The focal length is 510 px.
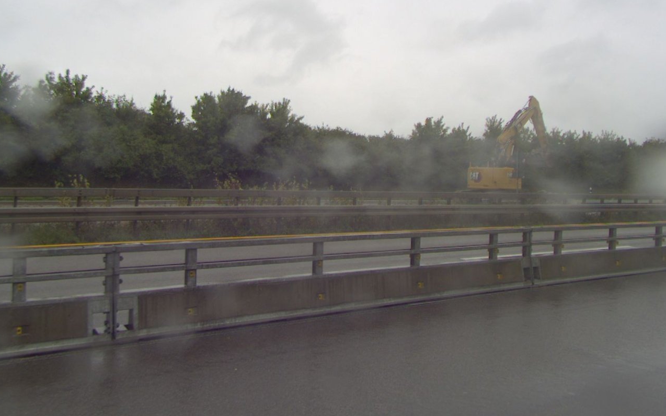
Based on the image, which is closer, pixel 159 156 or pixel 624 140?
pixel 159 156

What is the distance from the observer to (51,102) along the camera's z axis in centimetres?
3206

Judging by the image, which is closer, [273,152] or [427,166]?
[273,152]

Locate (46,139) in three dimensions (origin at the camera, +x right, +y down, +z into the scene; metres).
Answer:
(-18.41, -4.17, 31.15)

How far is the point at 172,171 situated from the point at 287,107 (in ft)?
42.0

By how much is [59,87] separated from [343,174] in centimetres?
2331

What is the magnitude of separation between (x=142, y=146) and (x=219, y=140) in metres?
6.28

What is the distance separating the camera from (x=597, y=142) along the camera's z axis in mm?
71698

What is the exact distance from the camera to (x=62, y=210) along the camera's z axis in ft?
35.2

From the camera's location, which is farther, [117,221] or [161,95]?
[161,95]

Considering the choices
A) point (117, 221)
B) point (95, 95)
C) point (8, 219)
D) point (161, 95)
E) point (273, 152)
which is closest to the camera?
point (8, 219)

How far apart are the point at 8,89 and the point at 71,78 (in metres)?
4.82

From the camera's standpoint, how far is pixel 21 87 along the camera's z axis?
31283 millimetres

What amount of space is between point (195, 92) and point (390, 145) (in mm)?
20739

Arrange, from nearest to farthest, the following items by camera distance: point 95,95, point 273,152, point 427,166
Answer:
1. point 95,95
2. point 273,152
3. point 427,166

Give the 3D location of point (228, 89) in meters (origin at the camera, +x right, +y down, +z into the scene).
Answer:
(-8.23, -8.92, 39.27)

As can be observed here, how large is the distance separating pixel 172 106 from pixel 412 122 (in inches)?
1068

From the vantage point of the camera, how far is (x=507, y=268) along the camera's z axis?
7.71m

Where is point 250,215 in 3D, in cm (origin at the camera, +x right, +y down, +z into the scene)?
(-228, 19, 1393)

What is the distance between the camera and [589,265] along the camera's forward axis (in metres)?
8.83

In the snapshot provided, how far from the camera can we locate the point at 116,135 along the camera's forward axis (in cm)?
3385

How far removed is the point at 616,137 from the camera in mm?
72466

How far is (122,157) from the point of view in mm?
33966
